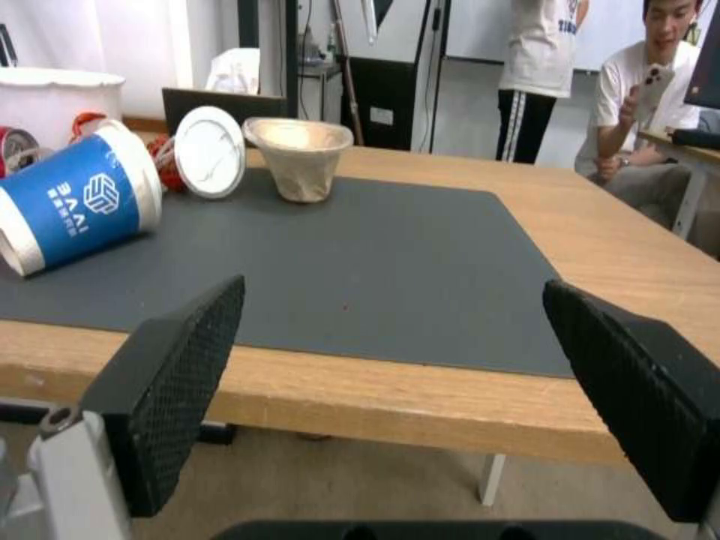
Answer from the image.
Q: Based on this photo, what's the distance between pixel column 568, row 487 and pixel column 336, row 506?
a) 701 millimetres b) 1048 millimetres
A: a) 701 millimetres
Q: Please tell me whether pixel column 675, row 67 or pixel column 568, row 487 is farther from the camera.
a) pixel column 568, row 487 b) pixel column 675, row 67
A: b) pixel column 675, row 67
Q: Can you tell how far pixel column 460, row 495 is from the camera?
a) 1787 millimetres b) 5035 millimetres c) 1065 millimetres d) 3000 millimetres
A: c) 1065 millimetres
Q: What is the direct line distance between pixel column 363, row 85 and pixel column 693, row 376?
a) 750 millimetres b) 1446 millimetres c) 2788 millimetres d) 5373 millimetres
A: c) 2788 millimetres
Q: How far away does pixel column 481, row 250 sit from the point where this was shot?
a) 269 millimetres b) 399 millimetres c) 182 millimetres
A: b) 399 millimetres
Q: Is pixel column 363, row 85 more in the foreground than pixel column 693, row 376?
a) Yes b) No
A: b) No
